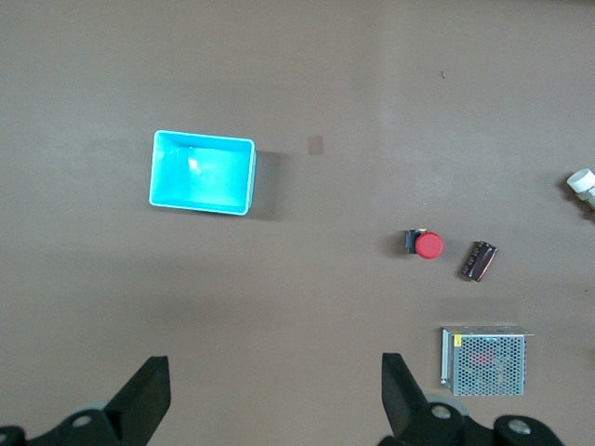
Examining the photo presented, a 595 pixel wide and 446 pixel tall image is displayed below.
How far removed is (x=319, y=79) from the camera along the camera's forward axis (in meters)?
0.569

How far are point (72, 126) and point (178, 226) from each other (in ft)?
0.776

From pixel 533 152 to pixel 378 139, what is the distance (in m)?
0.247

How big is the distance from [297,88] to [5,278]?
0.576m

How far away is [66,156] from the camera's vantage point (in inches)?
22.93

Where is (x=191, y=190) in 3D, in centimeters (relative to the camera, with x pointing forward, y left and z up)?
(58.1, 17.7, 6.0)

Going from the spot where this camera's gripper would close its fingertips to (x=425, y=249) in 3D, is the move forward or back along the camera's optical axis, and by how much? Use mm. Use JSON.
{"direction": "forward", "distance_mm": 339}

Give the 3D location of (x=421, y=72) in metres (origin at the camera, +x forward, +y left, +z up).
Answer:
(0.566, -0.192, 0.244)

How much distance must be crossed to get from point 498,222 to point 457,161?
119 millimetres

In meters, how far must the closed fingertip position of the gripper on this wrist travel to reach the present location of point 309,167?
0.443

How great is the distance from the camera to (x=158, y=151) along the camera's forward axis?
0.519 metres

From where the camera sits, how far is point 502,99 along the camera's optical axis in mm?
566

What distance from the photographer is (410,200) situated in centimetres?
57.8

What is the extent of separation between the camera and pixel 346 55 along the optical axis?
0.566 metres

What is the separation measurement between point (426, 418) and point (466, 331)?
52.7cm

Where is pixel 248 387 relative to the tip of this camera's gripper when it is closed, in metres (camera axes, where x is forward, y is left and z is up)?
(0.435, 0.076, -0.207)

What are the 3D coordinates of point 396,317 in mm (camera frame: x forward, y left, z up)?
(589, -157, -148)

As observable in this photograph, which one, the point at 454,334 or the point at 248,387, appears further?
the point at 248,387

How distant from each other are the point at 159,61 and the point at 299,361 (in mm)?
537

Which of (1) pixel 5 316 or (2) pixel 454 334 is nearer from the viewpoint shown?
(2) pixel 454 334

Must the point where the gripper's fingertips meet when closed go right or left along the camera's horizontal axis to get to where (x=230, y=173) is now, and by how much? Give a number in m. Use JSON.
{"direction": "left", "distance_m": 0.102}

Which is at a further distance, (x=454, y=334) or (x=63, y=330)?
(x=63, y=330)

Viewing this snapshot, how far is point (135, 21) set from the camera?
56.8cm

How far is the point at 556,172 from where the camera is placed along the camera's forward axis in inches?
22.48

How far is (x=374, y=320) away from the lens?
0.590 m
